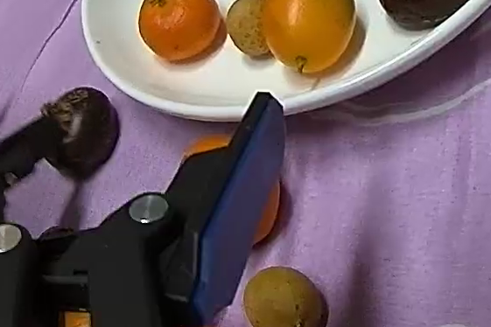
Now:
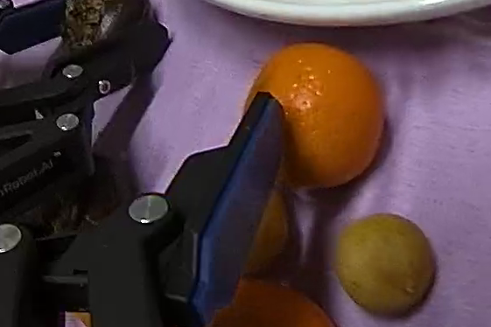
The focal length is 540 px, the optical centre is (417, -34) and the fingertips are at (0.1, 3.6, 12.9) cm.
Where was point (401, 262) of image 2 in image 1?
[289, 305]
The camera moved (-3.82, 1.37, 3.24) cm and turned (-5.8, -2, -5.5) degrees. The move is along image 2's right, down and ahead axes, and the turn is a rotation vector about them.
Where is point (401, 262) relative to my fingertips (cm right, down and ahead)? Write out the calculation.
In image 1: (289, 305)
Lens distortion: too large to triangulate
Estimated depth ~ 11.3 cm
Right of the camera ~ -0.4 cm
Down from the camera ~ 7.0 cm
Offset = (right, down, depth) - fingertips = (-0.4, 7.0, 11.3) - (0.1, 3.6, 12.9) = (-0.5, 3.4, -1.6) cm
Between the fingers? no
